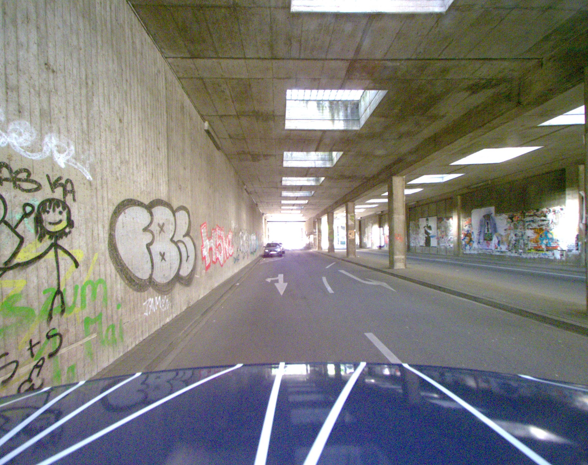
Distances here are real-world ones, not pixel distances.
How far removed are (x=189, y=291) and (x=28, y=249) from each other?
3.67m

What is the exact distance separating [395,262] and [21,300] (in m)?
11.1

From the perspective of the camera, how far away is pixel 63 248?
7.36 feet

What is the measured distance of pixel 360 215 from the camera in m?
36.7

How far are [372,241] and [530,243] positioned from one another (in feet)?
72.2

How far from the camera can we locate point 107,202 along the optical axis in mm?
2860

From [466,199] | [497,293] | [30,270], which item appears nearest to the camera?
[30,270]

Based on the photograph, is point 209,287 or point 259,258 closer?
point 209,287

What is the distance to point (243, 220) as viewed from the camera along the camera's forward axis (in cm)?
1394

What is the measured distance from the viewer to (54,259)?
213cm

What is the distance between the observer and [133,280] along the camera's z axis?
3.30 metres

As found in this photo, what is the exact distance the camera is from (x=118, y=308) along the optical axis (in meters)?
2.97

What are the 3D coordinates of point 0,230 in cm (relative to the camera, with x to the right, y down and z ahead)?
(-225, -2, 172)

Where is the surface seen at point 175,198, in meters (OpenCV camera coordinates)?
(-2.46, -0.68, 4.82)

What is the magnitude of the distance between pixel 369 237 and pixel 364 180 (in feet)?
81.2

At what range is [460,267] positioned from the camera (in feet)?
43.0

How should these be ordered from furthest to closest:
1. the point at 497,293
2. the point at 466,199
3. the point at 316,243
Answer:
the point at 316,243 → the point at 466,199 → the point at 497,293

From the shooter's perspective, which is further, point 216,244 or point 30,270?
point 216,244

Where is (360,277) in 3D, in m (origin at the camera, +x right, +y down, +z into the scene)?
(2.76, 1.91, 10.23)

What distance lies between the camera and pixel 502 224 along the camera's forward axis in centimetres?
1509

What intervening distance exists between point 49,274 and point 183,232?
10.2 ft

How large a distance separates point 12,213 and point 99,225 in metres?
0.92

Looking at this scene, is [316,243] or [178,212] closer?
[178,212]
